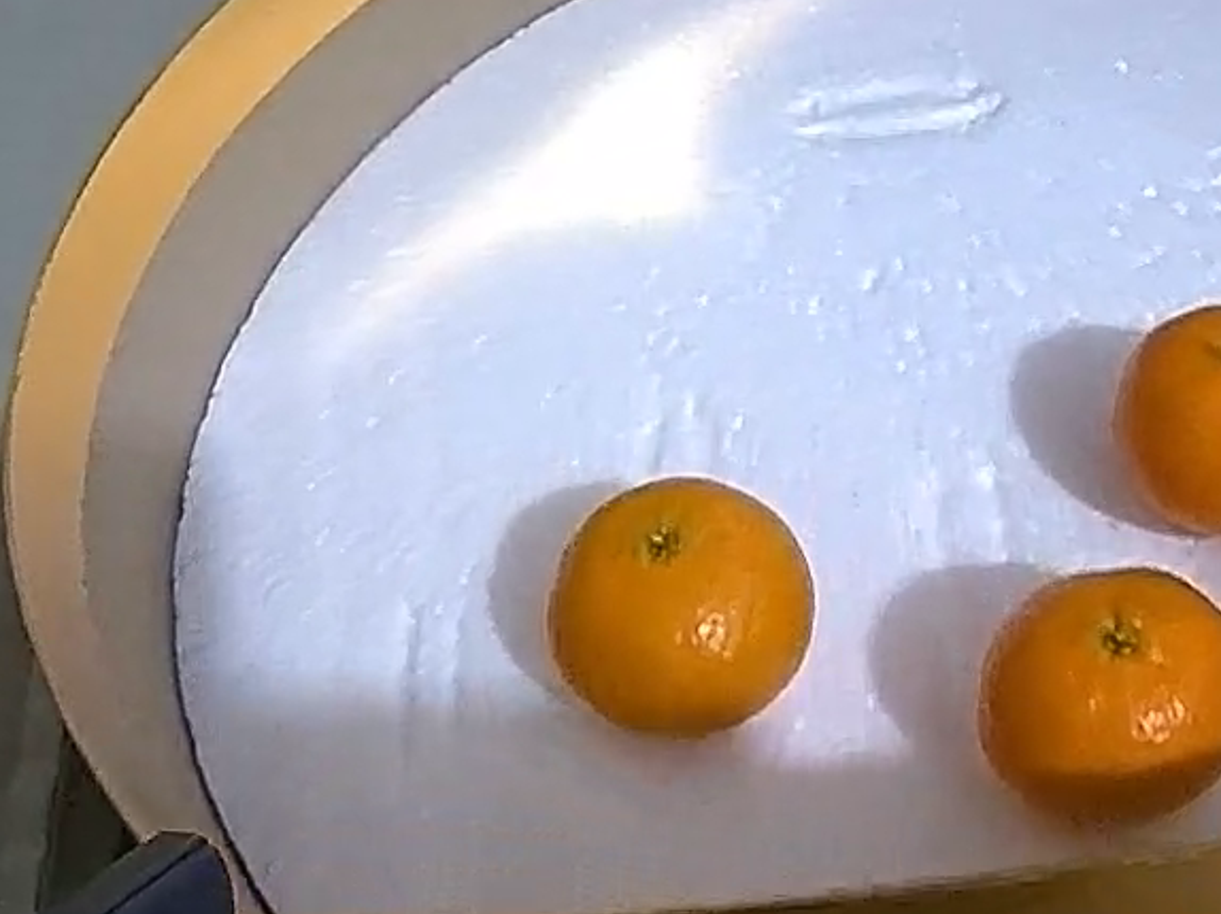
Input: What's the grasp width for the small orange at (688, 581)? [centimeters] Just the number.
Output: 4.7
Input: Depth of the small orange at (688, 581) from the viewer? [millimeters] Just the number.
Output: 271
